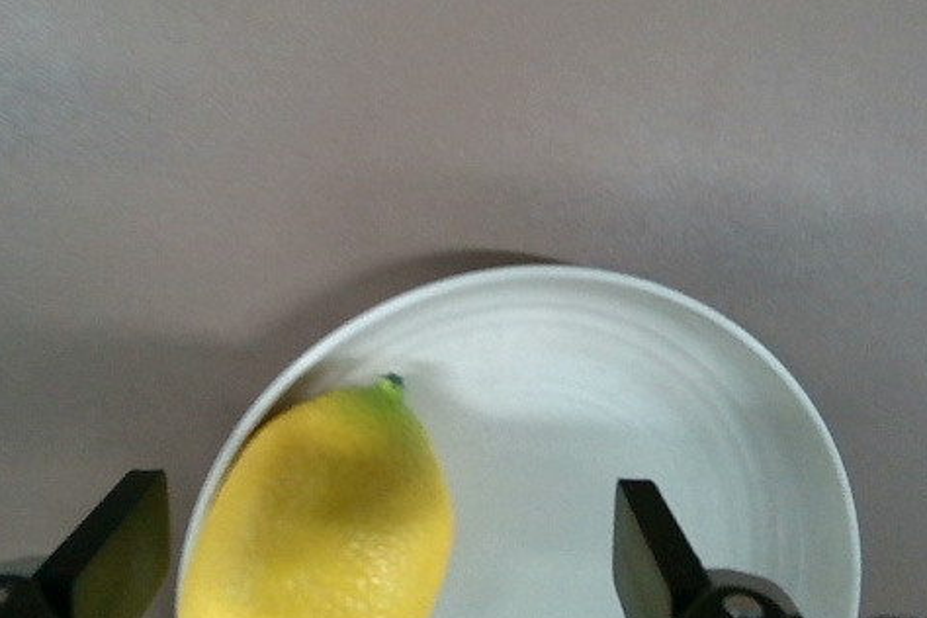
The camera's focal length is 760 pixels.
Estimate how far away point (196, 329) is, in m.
0.225
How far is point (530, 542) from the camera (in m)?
0.237
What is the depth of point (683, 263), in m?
0.240
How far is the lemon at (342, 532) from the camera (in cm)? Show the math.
Physical size ≈ 6.2 cm
Edges: (200, 532), (452, 532)
Apparent size = 452 − 200 = 252 px
Depth = focal length × physical size / apparent size = 760 × 6.2 / 252 = 18.7 cm
